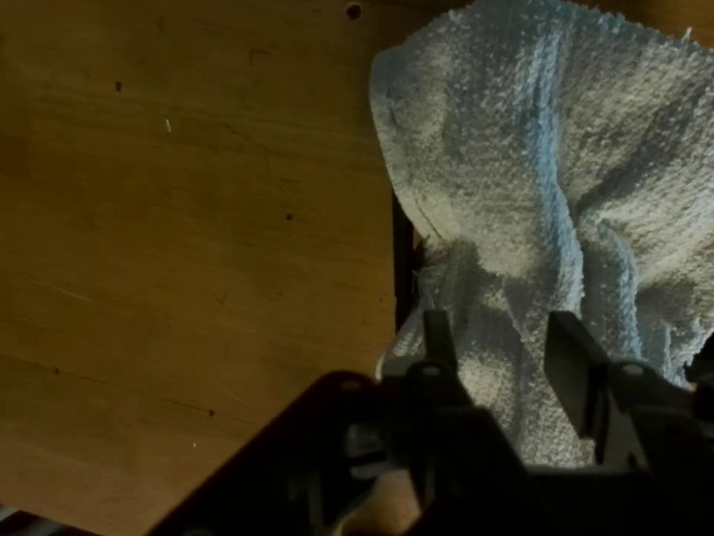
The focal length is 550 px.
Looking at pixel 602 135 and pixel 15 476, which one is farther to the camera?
pixel 15 476

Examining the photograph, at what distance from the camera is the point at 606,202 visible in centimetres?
18.2

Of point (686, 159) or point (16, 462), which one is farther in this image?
point (16, 462)

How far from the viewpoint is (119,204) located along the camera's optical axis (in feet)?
1.34

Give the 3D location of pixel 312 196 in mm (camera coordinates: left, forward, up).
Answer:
(29, 367, 47)

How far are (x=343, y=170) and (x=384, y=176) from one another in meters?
0.03

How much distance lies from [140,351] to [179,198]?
0.422 ft

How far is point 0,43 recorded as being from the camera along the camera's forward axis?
0.40m

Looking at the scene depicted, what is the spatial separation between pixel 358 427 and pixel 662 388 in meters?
0.07

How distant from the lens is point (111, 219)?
16.22 inches

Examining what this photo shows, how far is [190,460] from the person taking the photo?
451 millimetres

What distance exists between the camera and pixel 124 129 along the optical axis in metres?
0.39

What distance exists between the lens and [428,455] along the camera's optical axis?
0.338 feet

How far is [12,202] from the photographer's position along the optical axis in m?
0.43

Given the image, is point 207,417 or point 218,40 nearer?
point 218,40

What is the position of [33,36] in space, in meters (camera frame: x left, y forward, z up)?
(0.218, 0.390, 0.157)

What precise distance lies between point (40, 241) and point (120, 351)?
0.10m

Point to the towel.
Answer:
(503, 179)
